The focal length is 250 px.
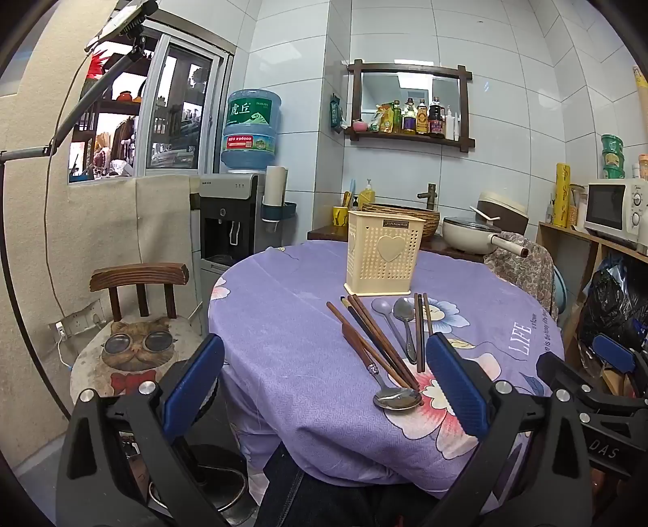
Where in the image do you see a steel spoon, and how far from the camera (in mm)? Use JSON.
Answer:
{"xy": [405, 320], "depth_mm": 379}

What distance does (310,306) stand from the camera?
0.42m

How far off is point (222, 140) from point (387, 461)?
4.103 ft

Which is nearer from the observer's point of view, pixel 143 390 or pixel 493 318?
pixel 143 390

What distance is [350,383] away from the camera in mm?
244

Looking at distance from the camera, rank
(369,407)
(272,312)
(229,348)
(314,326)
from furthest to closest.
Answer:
(272,312) → (314,326) → (229,348) → (369,407)

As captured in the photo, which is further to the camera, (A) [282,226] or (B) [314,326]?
(A) [282,226]

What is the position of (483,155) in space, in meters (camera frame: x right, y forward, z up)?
(0.933, 1.144, 0.622)

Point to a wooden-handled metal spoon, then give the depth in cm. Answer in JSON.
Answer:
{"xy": [395, 398], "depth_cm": 20.7}

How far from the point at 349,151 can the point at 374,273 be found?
1196 millimetres

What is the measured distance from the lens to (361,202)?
1.39 metres

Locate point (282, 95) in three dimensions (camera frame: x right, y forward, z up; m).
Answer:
(-0.219, 1.076, 0.866)

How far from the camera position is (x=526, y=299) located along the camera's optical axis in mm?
449

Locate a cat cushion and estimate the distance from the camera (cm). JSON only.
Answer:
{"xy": [138, 345], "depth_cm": 38.2}

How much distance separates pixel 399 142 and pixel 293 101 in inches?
25.88

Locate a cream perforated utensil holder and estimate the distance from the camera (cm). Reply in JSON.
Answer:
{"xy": [384, 256], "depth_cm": 45.7}

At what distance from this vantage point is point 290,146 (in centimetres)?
113.3

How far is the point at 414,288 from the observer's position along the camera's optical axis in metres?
0.52

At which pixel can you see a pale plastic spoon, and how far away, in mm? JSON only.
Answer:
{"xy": [383, 310], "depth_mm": 404}

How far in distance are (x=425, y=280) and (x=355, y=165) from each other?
1.07 m

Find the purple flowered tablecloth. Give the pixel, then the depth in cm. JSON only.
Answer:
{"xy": [292, 349], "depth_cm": 29.8}

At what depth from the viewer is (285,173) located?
0.98 m

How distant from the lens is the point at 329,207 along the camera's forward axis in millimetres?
1361
